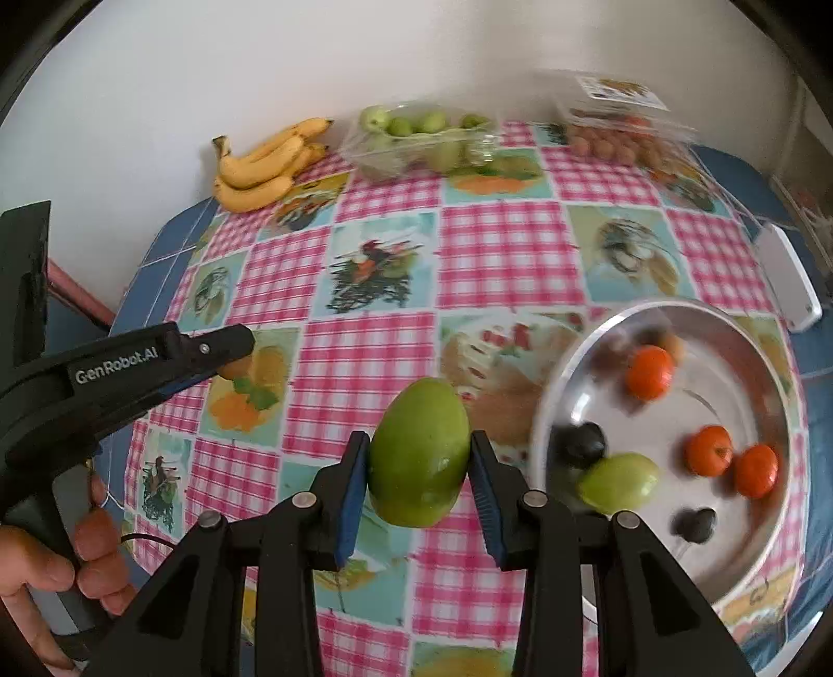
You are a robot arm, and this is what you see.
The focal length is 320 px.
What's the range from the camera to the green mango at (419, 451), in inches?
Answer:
Approximately 4.0 in.
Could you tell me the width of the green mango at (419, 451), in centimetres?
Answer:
Around 3.5 cm, I'd say.
